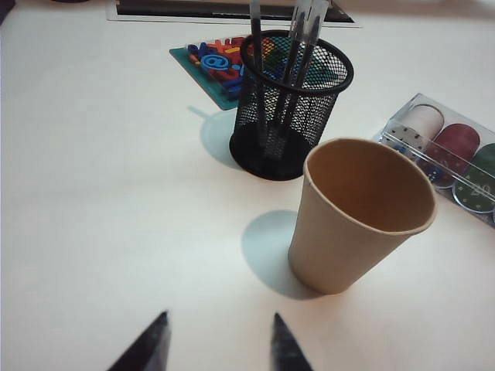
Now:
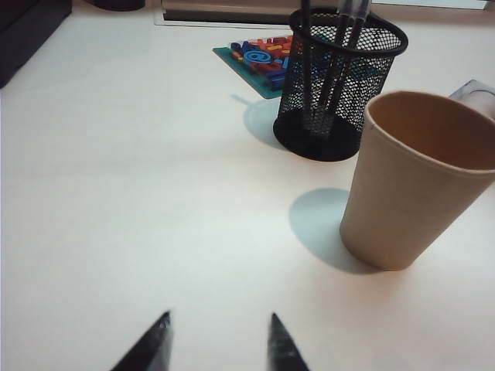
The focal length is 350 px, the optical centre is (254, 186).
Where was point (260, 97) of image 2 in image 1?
[217, 107]
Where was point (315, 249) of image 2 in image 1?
[265, 275]
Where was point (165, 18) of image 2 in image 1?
[118, 12]
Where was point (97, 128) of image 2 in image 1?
[50, 152]
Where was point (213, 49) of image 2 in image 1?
[170, 51]
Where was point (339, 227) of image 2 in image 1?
[287, 252]
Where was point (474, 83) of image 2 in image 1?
[420, 97]
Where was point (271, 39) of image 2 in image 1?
[229, 40]
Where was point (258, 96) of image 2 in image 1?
[215, 106]
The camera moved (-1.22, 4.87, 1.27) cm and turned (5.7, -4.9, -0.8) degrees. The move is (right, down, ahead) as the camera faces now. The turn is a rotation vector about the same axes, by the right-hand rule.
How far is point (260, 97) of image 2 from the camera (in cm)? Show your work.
In image 1: (217, 107)
Lens distortion: small
Corrected for the turn = (217, 107) rotated by (-5.7, 4.9, 0.8) degrees = (248, 143)
Shift in y = 143 - 97 = 46 px
Pixels from centre = 143 - 186 = -43 px
Depth = (focal length * move down - pixels from centre * move ahead) / shift = (350 * 4.87 - (-43) * 1.27) / 46 = (1704.5 - (-54.61)) / 46 = 1759.11 / 46 = 38.2 cm
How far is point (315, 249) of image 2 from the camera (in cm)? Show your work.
In image 1: (265, 275)
Lens distortion: small
Corrected for the turn = (265, 275) rotated by (-5.7, 4.9, 0.8) degrees = (294, 314)
Shift in y = 314 - 249 = 65 px
Pixels from centre = 314 - 186 = 128 px
Depth = (focal length * move down - pixels from centre * move ahead) / shift = (350 * 4.87 - 128 * 1.27) / 65 = (1704.5 - 162.56) / 65 = 1541.94 / 65 = 23.7 cm
